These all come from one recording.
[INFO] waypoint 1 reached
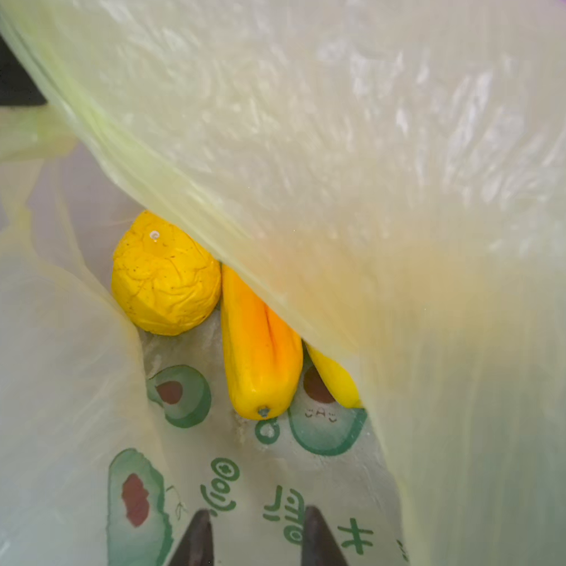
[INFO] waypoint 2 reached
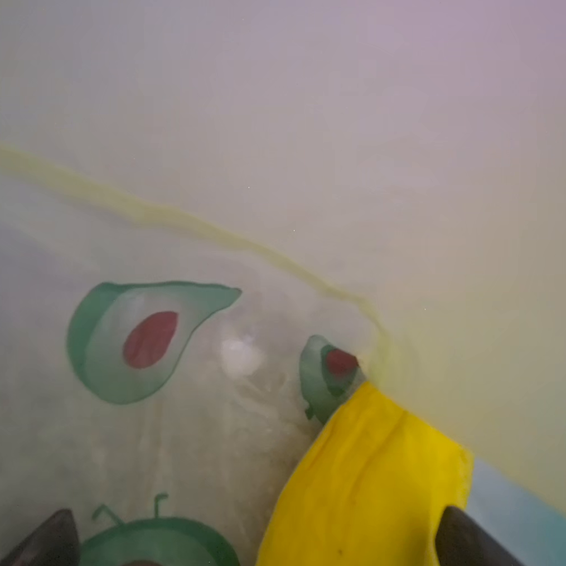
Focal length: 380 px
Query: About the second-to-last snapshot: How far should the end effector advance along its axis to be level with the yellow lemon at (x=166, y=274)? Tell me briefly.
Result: Close to 0.136 m.
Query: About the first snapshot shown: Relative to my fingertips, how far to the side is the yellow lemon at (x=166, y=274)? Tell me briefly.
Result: Approximately 0.047 m to the left.
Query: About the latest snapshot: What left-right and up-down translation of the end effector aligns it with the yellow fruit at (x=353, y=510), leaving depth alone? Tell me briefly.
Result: The move is 0.026 m to the right and 0.003 m up.
